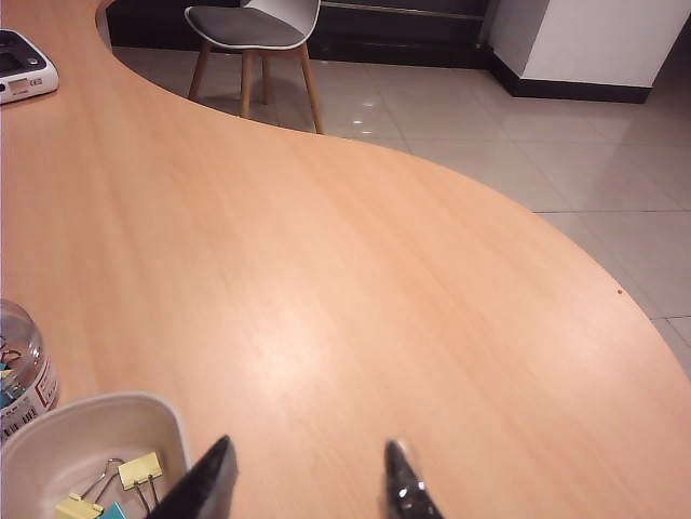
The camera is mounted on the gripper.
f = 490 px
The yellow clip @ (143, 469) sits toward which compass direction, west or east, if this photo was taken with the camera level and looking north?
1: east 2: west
2
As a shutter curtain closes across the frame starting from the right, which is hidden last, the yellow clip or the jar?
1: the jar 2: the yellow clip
1
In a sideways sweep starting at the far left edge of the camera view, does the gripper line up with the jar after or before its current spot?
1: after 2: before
2
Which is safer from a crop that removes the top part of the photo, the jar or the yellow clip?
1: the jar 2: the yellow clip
2
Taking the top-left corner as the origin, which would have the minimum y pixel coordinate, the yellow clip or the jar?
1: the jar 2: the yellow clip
1
